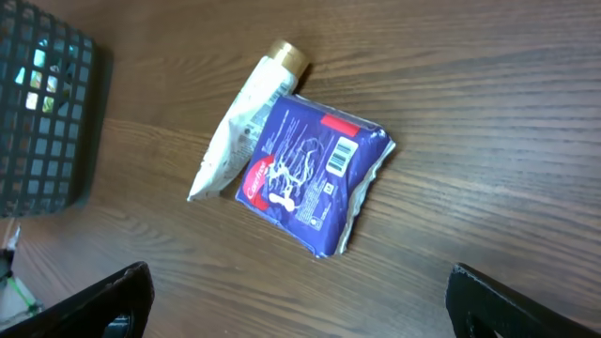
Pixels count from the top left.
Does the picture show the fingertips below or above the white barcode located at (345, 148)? Below.
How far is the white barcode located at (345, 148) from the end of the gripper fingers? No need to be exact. 188 millimeters.
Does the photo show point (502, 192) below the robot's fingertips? No.
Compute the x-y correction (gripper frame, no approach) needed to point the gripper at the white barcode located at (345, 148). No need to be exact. Right by 41 millimeters / down by 26 millimeters.
